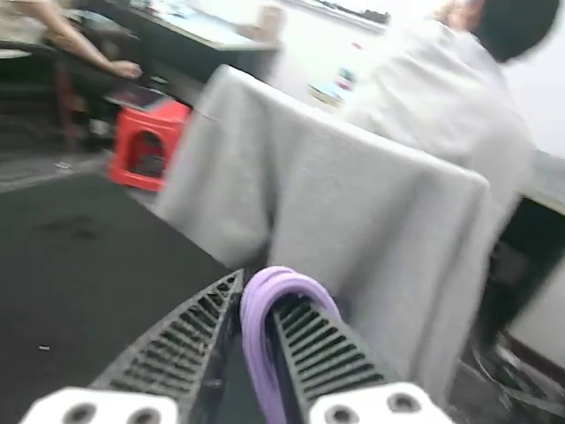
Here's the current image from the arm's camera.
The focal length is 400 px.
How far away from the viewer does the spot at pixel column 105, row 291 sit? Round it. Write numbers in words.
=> Fifty-two centimetres.
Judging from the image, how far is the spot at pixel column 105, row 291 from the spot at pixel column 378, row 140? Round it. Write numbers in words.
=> Forty-five centimetres.
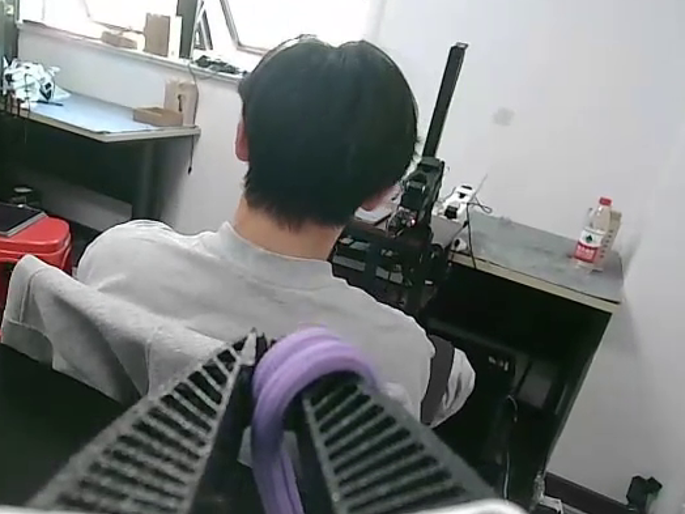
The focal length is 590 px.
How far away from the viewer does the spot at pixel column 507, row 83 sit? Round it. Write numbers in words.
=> Two hundred ten centimetres.
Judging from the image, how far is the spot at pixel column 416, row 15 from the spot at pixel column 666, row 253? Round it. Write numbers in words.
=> One hundred sixteen centimetres.
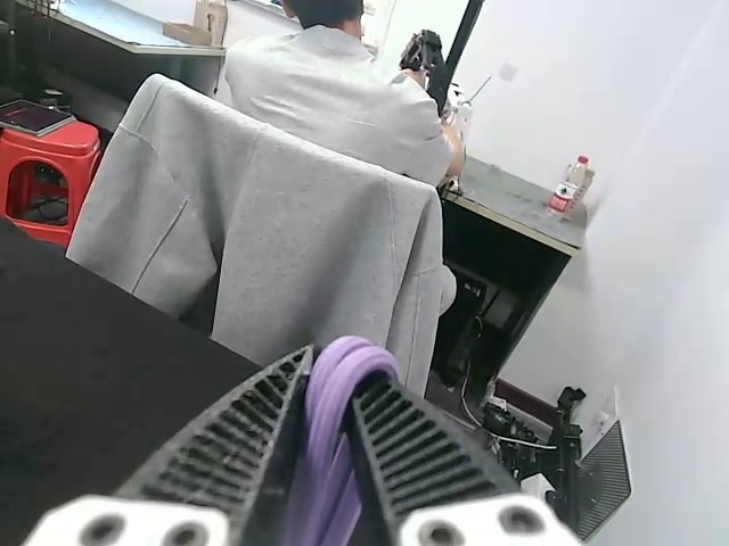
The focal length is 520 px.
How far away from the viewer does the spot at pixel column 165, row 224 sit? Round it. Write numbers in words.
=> Eighty-two centimetres.
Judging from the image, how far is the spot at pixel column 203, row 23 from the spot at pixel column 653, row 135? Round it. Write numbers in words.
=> One hundred ninety-four centimetres.
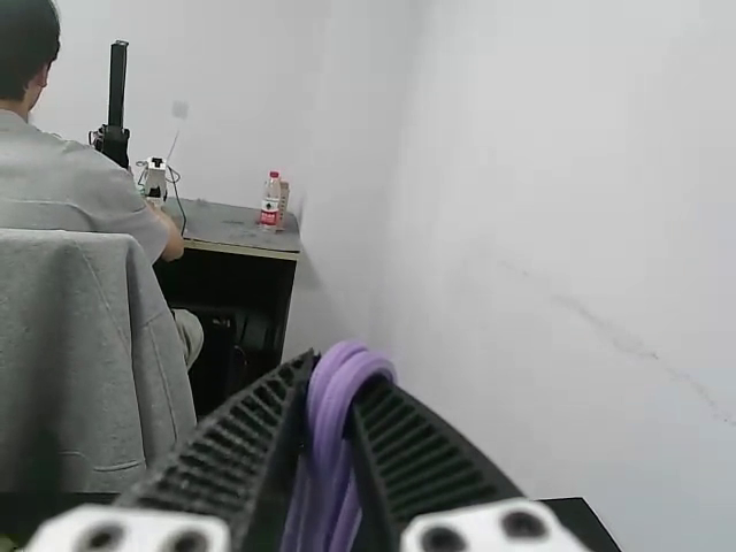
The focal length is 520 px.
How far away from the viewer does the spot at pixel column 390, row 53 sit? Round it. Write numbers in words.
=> One hundred seventy-nine centimetres.
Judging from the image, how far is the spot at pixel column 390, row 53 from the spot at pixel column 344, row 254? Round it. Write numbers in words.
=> Seventy-three centimetres.
